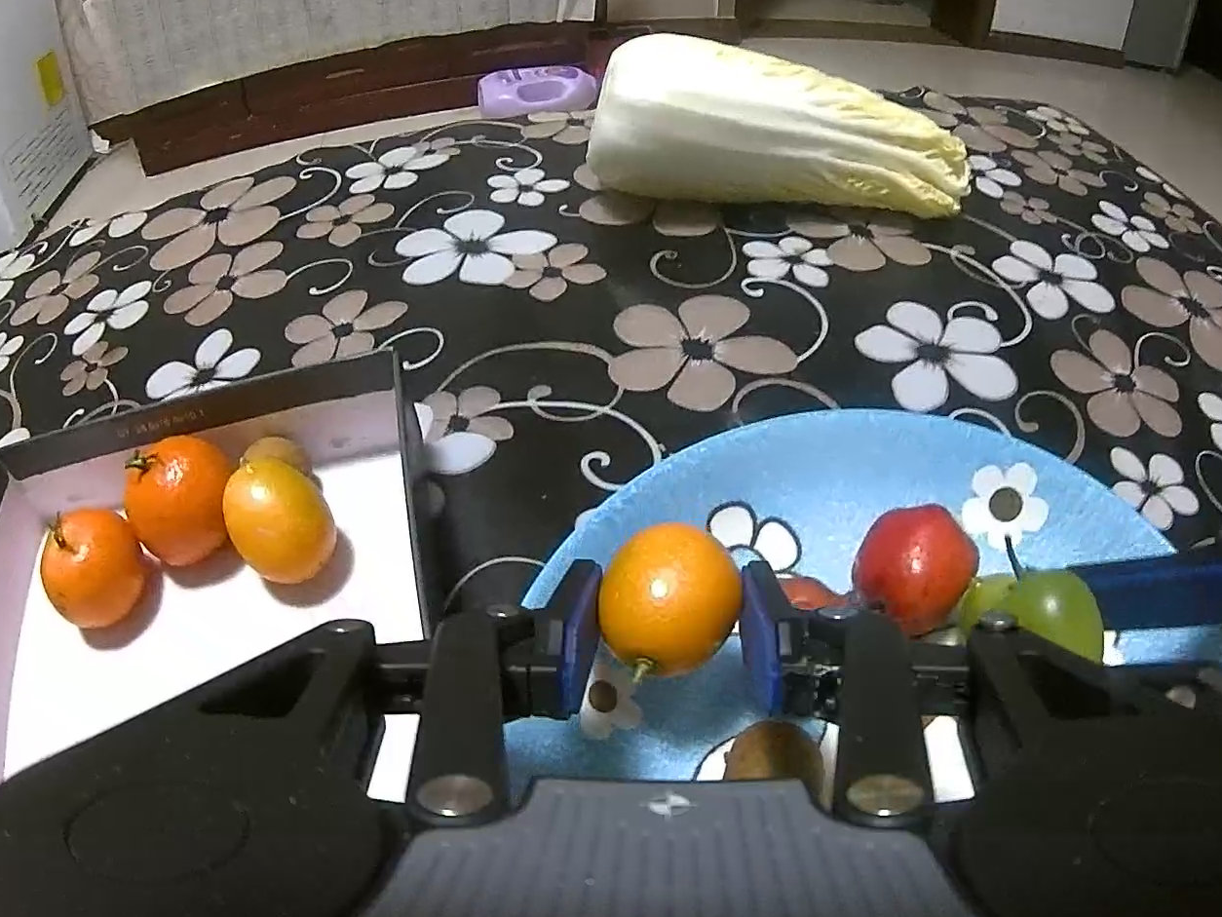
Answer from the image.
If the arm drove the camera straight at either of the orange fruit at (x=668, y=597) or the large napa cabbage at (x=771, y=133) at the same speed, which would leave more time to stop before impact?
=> the large napa cabbage
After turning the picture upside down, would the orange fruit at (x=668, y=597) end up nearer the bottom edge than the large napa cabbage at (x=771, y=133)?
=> no
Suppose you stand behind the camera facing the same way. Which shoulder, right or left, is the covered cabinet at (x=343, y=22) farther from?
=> right
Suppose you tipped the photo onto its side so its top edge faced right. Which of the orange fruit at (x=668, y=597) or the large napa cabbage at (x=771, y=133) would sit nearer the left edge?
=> the orange fruit
